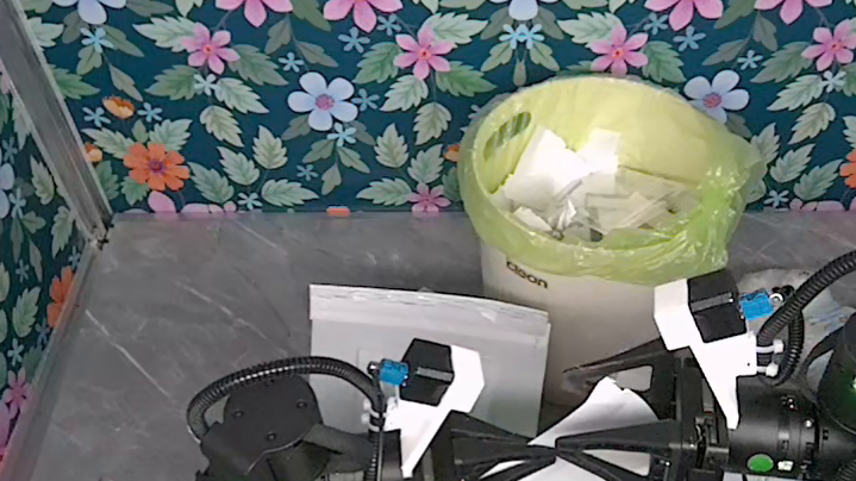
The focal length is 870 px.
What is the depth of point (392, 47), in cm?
106.1
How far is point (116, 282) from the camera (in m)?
1.165
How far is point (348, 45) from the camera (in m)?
1.056
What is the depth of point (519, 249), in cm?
82.7
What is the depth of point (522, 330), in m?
0.829
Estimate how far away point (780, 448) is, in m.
0.527
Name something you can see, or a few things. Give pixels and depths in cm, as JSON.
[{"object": "shredded paper scraps in bin", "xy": [586, 189], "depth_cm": 101.8}]
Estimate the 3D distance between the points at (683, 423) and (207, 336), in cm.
74.4
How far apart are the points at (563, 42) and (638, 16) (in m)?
0.092
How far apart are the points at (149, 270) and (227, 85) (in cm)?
27.4
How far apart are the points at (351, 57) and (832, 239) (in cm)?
69.5
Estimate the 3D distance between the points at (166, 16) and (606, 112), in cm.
52.5
